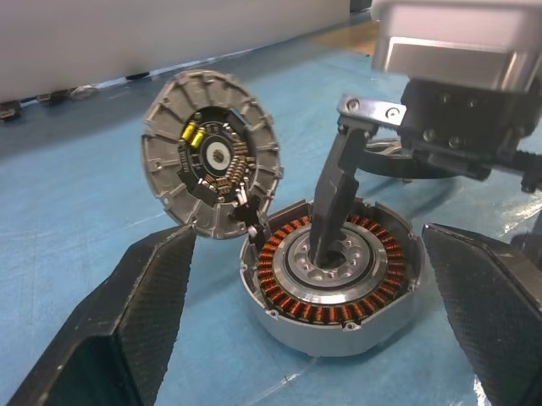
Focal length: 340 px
Q: The lid at pixel (x=212, y=153) is how far from the camera (mm)?
A: ~180 mm
Q: Estimate how far from the lens the spot at (x=355, y=393) is. Give it in mm.
A: ~148 mm
Q: For this image, determine the depth of the motor housing at pixel (x=289, y=287). Give it in mm.
A: ~163 mm
Q: distance from camera to the spoked rotor at pixel (x=380, y=162) (mm)?
A: ~232 mm
Q: From where this photo was taken, how far away is the spot at (x=161, y=65) (mm)?
A: ~674 mm
Q: Depth of the spot at (x=466, y=172) from the viewer (mm)?
A: ~136 mm
Q: The spot at (x=26, y=114) and the spot at (x=311, y=349): which is further from the camera?
A: The spot at (x=26, y=114)
